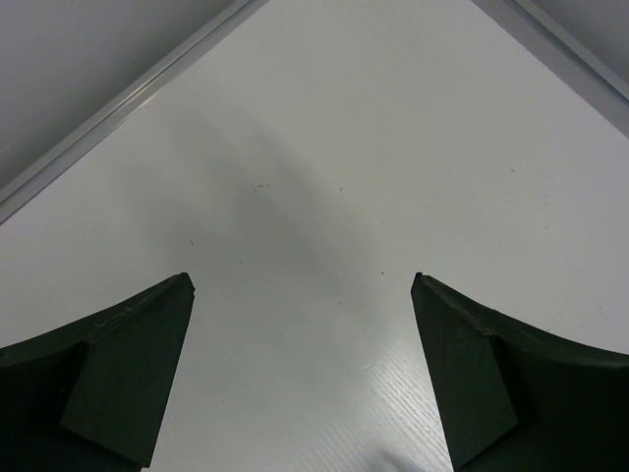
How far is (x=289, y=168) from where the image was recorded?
31.4cm

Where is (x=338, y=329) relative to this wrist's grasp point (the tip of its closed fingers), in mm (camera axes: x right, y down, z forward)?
(22, 52, 143)

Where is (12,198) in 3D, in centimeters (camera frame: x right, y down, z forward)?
(-27.4, -3.4, 34.2)

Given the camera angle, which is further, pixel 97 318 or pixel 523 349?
pixel 97 318

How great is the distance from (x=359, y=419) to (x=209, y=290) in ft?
0.487

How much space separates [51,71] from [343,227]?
323 mm

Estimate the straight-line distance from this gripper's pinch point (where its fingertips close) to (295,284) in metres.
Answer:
0.151

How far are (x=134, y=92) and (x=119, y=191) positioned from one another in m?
0.098

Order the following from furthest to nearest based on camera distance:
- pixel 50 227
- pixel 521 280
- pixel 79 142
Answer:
1. pixel 79 142
2. pixel 50 227
3. pixel 521 280

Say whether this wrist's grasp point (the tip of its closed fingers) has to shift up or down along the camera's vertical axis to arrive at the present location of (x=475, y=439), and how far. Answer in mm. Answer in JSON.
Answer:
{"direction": "down", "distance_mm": 31}

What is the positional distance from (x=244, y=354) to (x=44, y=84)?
0.327 meters

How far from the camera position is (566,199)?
0.300 m

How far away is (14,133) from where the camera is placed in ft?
1.261

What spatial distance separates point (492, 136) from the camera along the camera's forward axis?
31.1cm

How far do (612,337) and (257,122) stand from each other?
320mm

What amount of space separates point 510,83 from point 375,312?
220 mm

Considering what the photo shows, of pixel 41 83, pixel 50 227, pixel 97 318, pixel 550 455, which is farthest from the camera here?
pixel 41 83

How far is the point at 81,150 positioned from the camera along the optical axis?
334 mm

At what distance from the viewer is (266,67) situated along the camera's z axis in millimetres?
330

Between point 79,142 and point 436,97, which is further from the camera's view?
point 79,142

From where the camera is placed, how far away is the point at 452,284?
293 mm

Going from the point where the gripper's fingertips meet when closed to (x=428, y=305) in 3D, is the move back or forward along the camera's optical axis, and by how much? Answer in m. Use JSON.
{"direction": "back", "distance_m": 0.019}

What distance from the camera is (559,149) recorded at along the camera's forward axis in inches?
12.06

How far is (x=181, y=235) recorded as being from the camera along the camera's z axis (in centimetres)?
31.0

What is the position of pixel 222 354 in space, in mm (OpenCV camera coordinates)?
(-73, 90, 293)

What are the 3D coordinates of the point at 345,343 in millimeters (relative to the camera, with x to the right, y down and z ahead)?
(20, 81, 290)

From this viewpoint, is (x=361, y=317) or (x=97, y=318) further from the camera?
(x=361, y=317)
